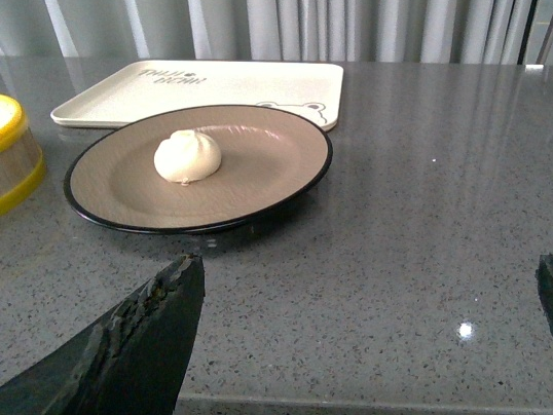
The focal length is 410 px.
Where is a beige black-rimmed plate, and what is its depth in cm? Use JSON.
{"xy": [274, 152], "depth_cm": 41.0}
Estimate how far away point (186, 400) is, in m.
0.223
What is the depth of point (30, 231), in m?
0.350
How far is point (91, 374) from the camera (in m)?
0.061
